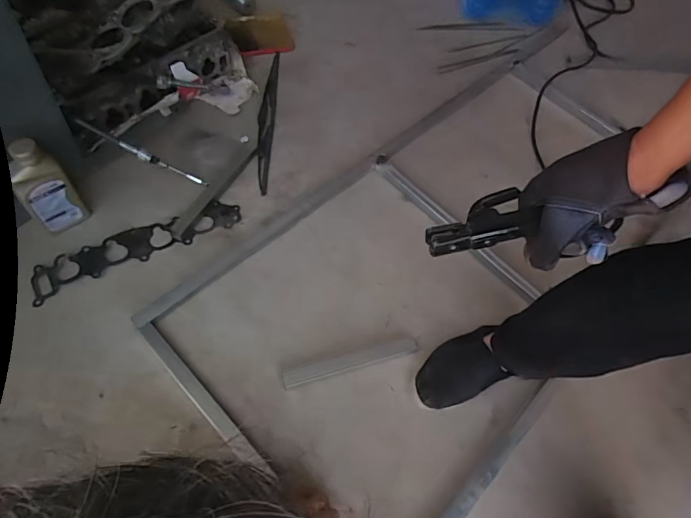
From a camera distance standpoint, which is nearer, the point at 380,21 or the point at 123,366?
the point at 123,366

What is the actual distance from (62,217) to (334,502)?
69.1 centimetres

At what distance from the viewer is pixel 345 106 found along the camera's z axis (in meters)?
1.143

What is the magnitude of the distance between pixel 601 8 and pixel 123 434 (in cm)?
177.9

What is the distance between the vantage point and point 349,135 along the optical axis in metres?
1.072

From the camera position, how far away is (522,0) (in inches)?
52.54

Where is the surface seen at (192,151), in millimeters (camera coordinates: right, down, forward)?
(-329, -230, 973)

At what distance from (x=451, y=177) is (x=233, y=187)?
19.21 inches

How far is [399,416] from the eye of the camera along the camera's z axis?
76.8 cm

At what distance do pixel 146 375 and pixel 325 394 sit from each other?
0.298 m

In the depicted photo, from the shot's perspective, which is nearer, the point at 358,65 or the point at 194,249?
the point at 194,249

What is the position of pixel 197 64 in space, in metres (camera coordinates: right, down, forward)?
(-0.338, -0.445, 1.033)

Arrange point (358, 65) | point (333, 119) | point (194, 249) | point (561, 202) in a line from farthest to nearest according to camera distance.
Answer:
point (358, 65), point (333, 119), point (194, 249), point (561, 202)

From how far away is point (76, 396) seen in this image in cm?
72.0

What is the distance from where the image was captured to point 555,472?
2.541 feet

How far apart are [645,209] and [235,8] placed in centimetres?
123.4

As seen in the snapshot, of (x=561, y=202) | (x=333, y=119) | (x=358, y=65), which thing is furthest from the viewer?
(x=358, y=65)

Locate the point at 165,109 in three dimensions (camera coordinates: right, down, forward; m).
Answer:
(-0.379, -0.316, 0.953)

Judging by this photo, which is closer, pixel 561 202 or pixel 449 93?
pixel 561 202

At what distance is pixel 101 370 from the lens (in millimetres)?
743

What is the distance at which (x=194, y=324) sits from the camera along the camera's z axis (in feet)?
2.617

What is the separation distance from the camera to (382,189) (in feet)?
3.227

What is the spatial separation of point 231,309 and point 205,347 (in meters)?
0.084
